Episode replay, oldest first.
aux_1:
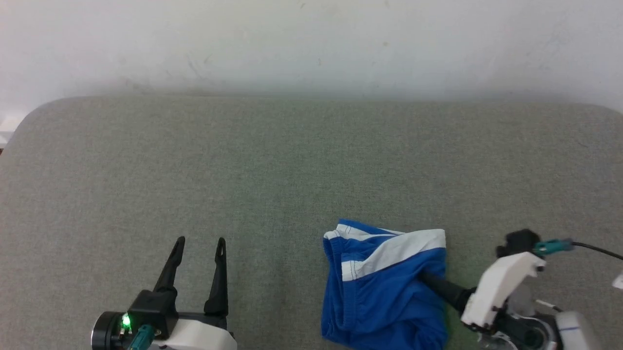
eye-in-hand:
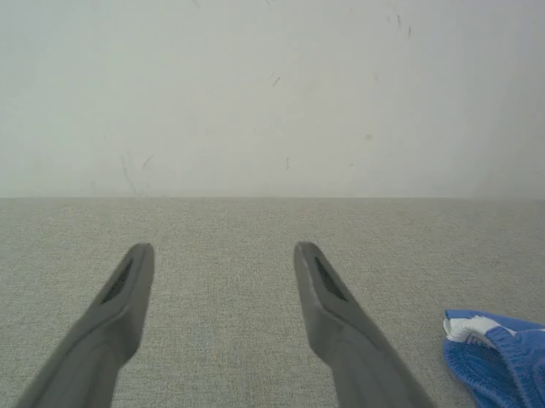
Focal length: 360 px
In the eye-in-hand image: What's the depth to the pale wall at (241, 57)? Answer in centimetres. 50.9
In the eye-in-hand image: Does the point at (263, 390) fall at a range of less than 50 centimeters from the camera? Yes.
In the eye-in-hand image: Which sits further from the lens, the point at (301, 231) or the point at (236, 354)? point at (301, 231)
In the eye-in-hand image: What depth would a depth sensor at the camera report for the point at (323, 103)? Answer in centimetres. 55.7
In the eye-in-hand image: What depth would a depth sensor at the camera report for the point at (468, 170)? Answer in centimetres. 64.6
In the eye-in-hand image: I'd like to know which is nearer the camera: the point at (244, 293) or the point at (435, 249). point at (244, 293)
